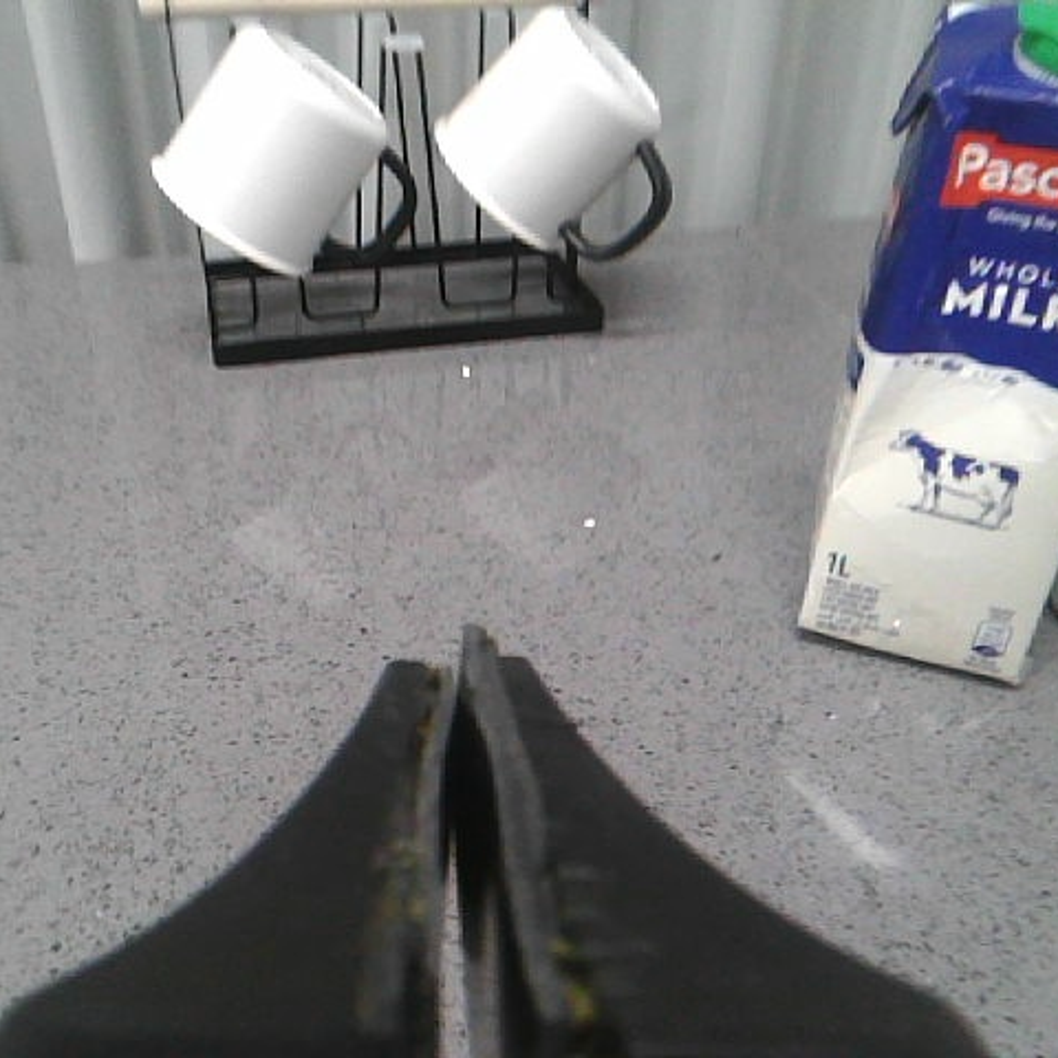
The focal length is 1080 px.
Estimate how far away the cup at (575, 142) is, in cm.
55.6
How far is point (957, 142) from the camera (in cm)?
29.4
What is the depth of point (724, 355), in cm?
61.7
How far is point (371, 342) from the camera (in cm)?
61.5
